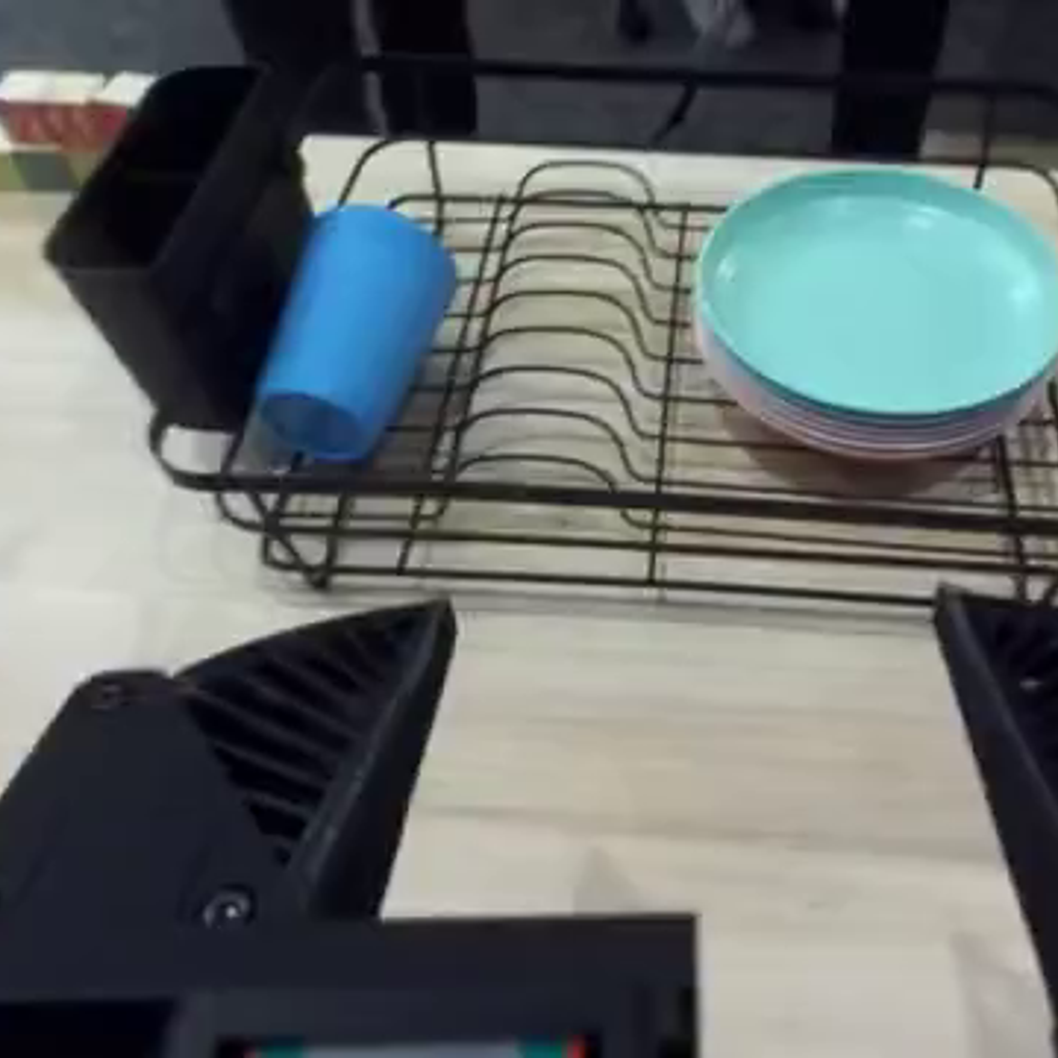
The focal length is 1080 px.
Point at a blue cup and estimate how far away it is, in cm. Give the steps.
Position in the image: (351, 330)
Edge pixels: (304, 454), (401, 214)
Size in the image = √((401 - 304)² + (454 - 214)²) = 259 px
Real size ≈ 11.9 cm
Depth = focal length × real size / size in the image = 1080 × 11.9 / 259 = 49.6 cm
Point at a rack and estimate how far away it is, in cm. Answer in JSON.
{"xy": [668, 501], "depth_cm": 39.4}
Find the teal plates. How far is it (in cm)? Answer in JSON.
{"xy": [880, 283], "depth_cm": 53.5}
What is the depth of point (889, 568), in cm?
48.2
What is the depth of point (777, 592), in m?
0.470
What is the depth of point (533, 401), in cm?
54.5
